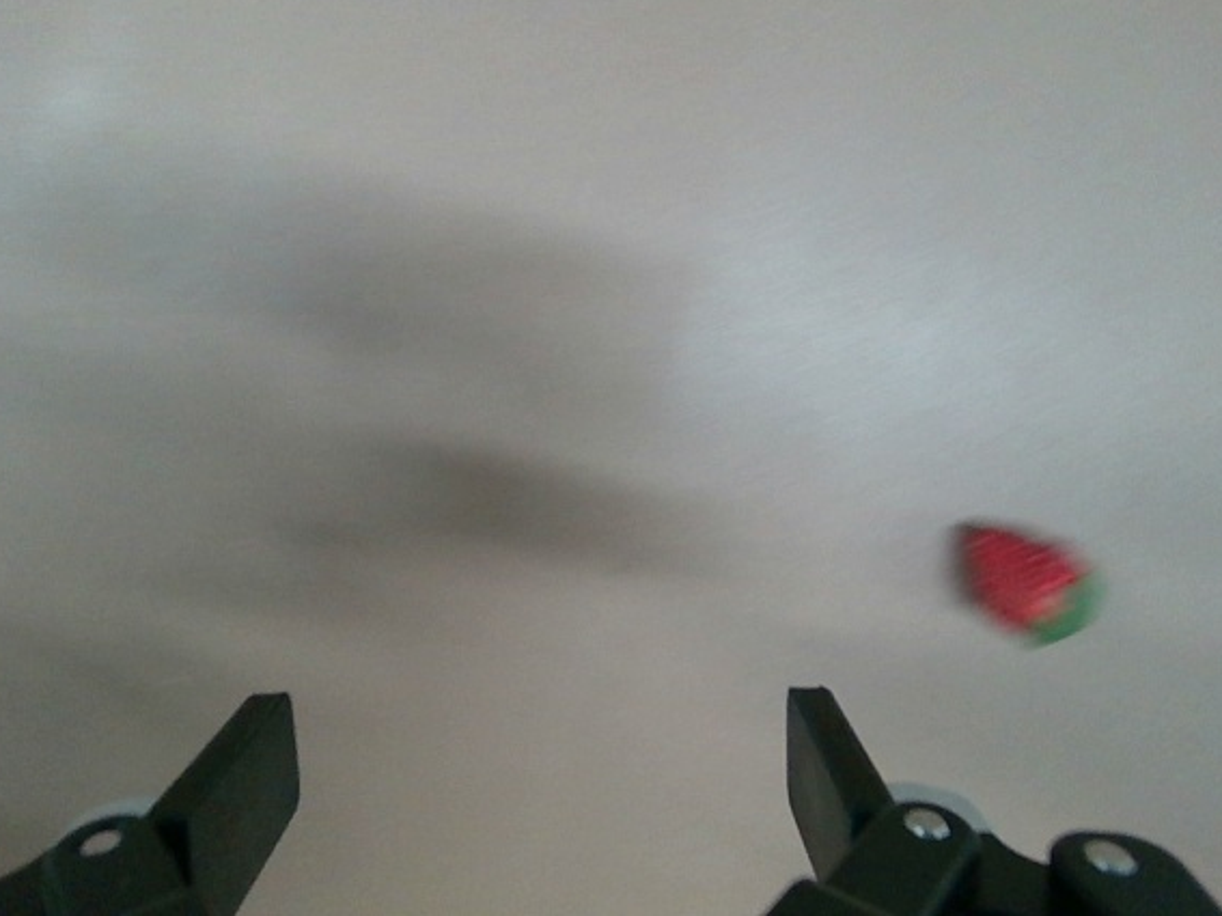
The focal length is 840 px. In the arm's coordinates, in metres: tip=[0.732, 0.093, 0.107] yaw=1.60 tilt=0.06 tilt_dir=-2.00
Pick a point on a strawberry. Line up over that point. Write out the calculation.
Strawberry: pixel (1035, 583)
Where the gripper would land: (579, 555)
Error right in the image ≈ 0.143 m
Error up in the image ≈ -0.006 m
Image right, in the arm's axes = (cos(yaw), sin(yaw)) = (cos(1.60), sin(1.60)) = (-0.029, 1.000)
Image up, in the arm's axes = (-sin(yaw), cos(yaw)) = (-1.000, -0.029)
Move = error right · image right + error up · image up = 0.143 · (-0.029, 1.000) + (-0.006) · (-1.000, -0.029) = (0.002, 0.143) m
New position = tip + move = (0.732, 0.093) + (0.002, 0.143) = (0.734, 0.236) m
Length of the move = √(0.002² + 0.143²) = 0.143 m
Already lined up (within 0.02 m)? 0.143 ≥ 0.02, so no
